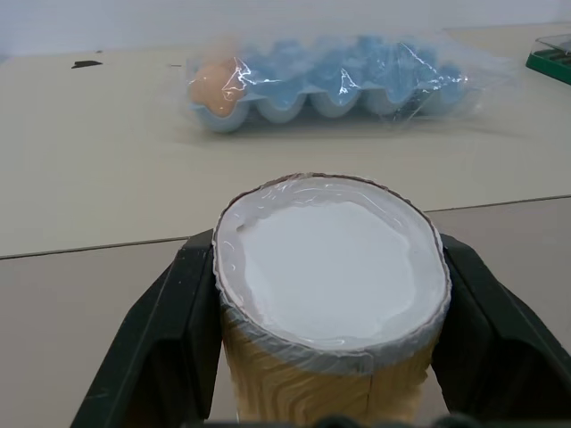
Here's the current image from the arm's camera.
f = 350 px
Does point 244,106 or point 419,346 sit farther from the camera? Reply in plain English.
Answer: Probably point 244,106.
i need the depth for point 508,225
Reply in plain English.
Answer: 8.1 inches from the camera.
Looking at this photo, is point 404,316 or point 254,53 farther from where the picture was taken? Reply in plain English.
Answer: That's point 254,53.
